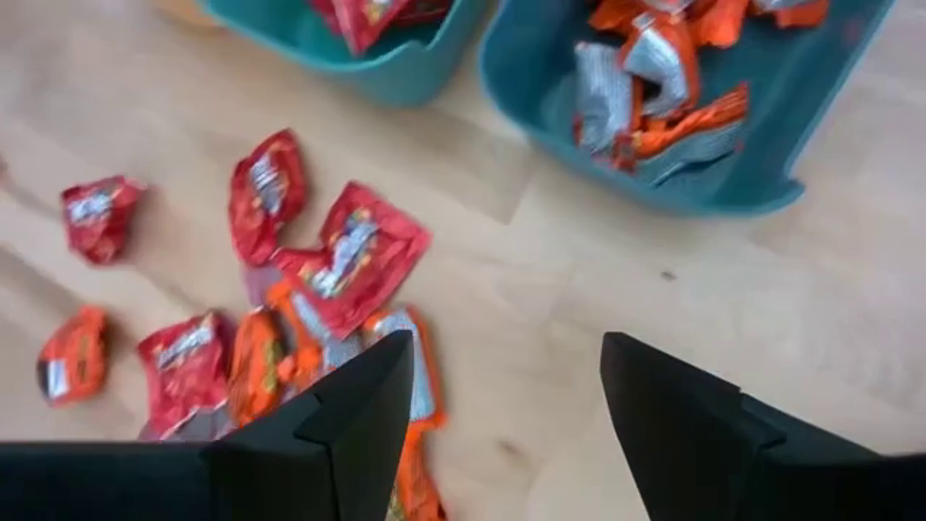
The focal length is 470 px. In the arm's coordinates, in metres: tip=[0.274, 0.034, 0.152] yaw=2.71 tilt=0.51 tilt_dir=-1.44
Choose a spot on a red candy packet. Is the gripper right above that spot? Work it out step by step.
Red candy packet: pixel (268, 180)
Spot straight below the gripper: (566, 313)
Error right in the picture ~ -0.186 m
Error up in the picture ~ 0.084 m
Picture right, in the arm's axes = (cos(yaw), sin(yaw)) = (cos(2.71), sin(2.71)) = (-0.908, 0.418)
Picture up, in the arm's axes = (-sin(yaw), cos(yaw)) = (-0.418, -0.908)
Move = error right * picture right + error up * picture up = -0.186 * (-0.908, 0.418) + 0.084 * (-0.418, -0.908) = (0.134, -0.154) m
Target = tip + move = (0.274, 0.034) + (0.134, -0.154) = (0.408, -0.120) m
Length of the move = sqrt(0.134**2 + (-0.154)**2) = 0.204 m
Lined up (within 0.02 m)? 0.204 >= 0.02, so no
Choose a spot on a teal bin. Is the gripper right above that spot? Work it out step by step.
Teal bin: pixel (796, 62)
Spot straight below the gripper: (566, 313)
Error right in the picture ~ 0.118 m
Error up in the picture ~ 0.129 m
Picture right, in the arm's axes = (cos(yaw), sin(yaw)) = (cos(2.71), sin(2.71)) = (-0.908, 0.418)
Picture up, in the arm's axes = (-sin(yaw), cos(yaw)) = (-0.418, -0.908)
Move = error right * picture right + error up * picture up = 0.118 * (-0.908, 0.418) + 0.129 * (-0.418, -0.908) = (-0.161, -0.068) m
Target = tip + move = (0.274, 0.034) + (-0.161, -0.068) = (0.113, -0.034) m
Length of the move = sqrt((-0.161)**2 + (-0.068)**2) = 0.175 m
Lined up (within 0.02 m)? 0.175 >= 0.02, so no
